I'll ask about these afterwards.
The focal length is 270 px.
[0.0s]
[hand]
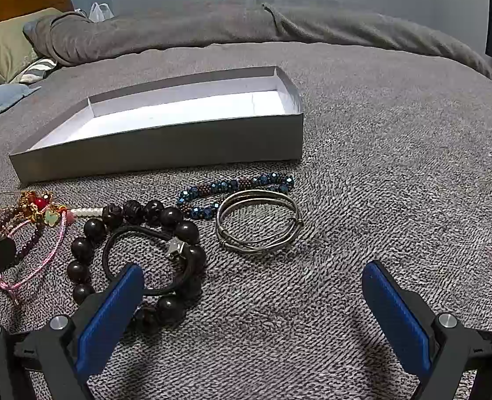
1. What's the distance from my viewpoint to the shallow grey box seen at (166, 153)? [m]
0.199 meters
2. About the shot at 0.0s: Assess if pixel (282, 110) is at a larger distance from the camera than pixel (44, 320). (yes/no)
Yes
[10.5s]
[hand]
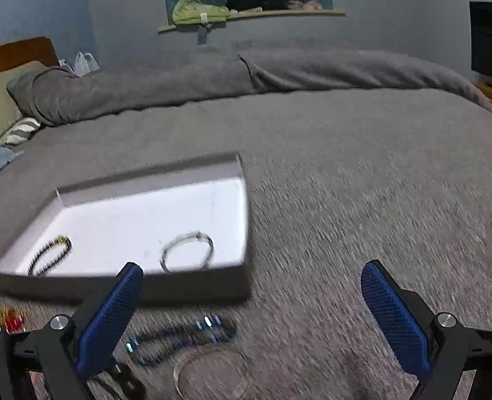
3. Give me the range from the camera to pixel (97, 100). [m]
0.838 meters
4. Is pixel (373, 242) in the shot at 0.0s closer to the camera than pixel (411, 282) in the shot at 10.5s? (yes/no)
Yes
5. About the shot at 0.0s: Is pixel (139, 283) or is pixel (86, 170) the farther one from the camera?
Pixel (86, 170)
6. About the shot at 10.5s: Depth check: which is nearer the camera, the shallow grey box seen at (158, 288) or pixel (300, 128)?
The shallow grey box seen at (158, 288)
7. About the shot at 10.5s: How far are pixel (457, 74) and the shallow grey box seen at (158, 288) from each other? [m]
0.986 meters
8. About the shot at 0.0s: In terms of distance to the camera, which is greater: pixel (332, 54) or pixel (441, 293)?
Pixel (332, 54)
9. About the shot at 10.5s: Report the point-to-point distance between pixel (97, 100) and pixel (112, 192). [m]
0.700 meters
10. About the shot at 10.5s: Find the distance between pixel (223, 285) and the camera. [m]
0.179 meters
